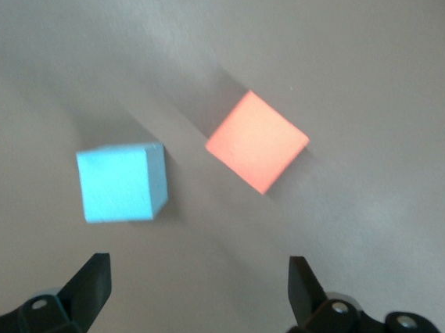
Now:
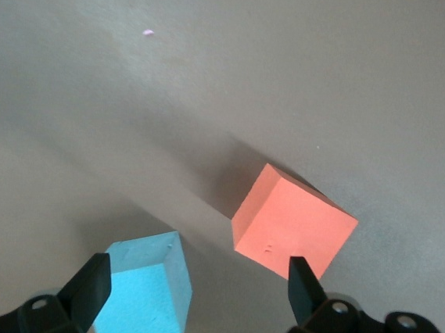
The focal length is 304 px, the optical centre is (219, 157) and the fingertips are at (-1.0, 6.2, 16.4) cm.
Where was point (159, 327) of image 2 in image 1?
[135, 205]
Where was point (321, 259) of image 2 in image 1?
[275, 167]
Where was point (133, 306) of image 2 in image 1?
[115, 184]
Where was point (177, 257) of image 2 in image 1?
[158, 159]
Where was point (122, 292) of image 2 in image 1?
[108, 171]
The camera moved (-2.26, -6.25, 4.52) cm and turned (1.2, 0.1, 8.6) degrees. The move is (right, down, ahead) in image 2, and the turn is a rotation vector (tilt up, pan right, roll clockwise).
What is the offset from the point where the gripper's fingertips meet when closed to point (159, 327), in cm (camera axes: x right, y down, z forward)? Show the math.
In image 1: (135, 205)
Lens distortion: small
Corrected for the turn = (135, 205) rotated by (-1.2, -0.1, -8.6) degrees = (143, 224)
Shift in y = 224 − 327 = -103 px
Pixels from centre = 224 − 157 = 67 px
Depth = (focal length × move down − pixels from centre × move ahead) ÷ shift = (304 × (-6.25) − 67 × 4.52) ÷ (-103) = (-1900 − 302.84) ÷ (-103) = -2202.84 ÷ (-103) = 21.4 cm
Right of the camera = (x − centre x) × depth ÷ focal length = (159 − 219) × 21.4 ÷ 304 = -4.2 cm
Down from the camera = (y − centre y) × depth ÷ focal length = (327 − 157) × 21.4 ÷ 304 = 12.0 cm
Offset = (right, down, depth) − fingertips = (-4.2, 12.0, 21.4) − (-1.0, 6.2, 16.4) = (-3.2, 5.8, 5.0) cm
Is that point where the fingertips would close? no
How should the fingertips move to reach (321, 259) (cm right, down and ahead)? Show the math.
In image 1: (275, 167)
Lens distortion: small
Corrected for the turn = (275, 167) rotated by (-1.2, -0.1, -8.6) degrees = (276, 165)
Shift in y = 165 − 259 = -94 px
Pixels from centre = 165 − 157 = 8 px
Depth = (focal length × move down − pixels from centre × move ahead) ÷ shift = (304 × (-6.25) − 8 × 4.52) ÷ (-94) = (-1900 − 36.16) ÷ (-94) = -1936.16 ÷ (-94) = 20.6 cm
Right of the camera = (x − centre x) × depth ÷ focal length = (321 − 219) × 20.6 ÷ 304 = 6.9 cm
Down from the camera = (y − centre y) × depth ÷ focal length = (259 − 157) × 20.6 ÷ 304 = 6.9 cm
Offset = (right, down, depth) − fingertips = (6.9, 6.9, 20.6) − (-1.0, 6.2, 16.4) = (7.9, 0.7, 4.2) cm
Is that point where the fingertips would close? no
